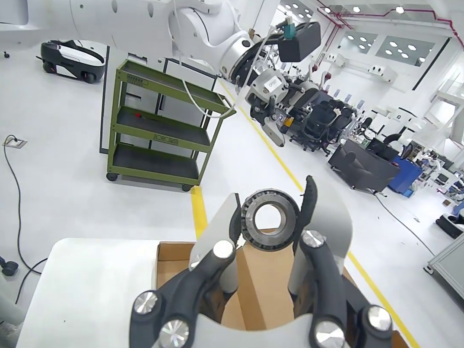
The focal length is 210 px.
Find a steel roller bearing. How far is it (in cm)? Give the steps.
Location: (272, 241)
Endpoints: (270, 189), (270, 251)
Size in pixels = 251 − 189 = 62 px
Physical size ≈ 3.5 cm
Depth = focal length × physical size / size in pixels = 210 × 3.5 / 62 = 11.9 cm
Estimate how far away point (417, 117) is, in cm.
304.5
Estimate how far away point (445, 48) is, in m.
4.779
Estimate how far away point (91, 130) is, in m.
1.789
